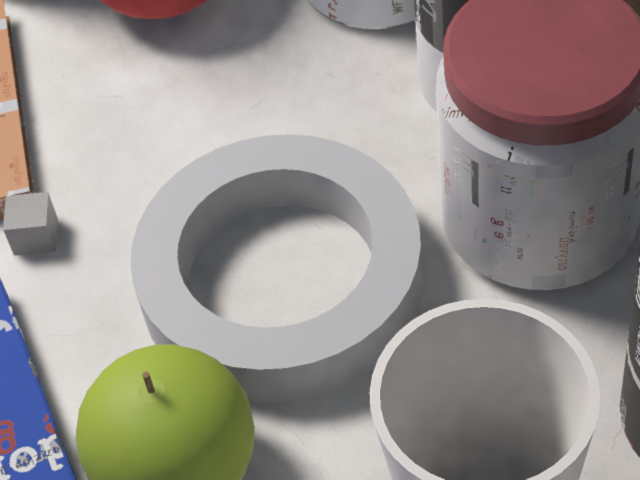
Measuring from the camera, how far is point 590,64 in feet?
1.756

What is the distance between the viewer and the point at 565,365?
1.540ft

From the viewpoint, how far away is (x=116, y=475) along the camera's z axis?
0.521 meters

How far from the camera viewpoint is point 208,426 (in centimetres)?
52.1

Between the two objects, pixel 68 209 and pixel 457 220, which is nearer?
pixel 457 220

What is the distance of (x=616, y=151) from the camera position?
0.541 m

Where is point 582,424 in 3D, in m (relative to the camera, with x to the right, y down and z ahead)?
(0.078, 0.055, 0.460)

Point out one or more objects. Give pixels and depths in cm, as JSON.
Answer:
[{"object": "jar", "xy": [540, 138], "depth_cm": 53.0}, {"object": "cube", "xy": [30, 223], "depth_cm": 62.3}]

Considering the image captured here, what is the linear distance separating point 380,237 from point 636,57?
122 mm

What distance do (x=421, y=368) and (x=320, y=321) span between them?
9.6 cm

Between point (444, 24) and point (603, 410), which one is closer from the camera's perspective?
point (603, 410)

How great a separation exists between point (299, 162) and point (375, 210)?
40 mm

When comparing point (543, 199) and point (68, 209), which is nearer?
point (543, 199)

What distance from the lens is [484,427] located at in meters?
0.518

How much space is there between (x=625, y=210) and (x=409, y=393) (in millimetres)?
138

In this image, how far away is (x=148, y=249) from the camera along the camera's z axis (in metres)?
0.602

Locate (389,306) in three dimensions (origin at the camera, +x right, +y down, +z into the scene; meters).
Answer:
(0.026, 0.025, 0.576)

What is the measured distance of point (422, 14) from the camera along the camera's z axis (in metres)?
0.625
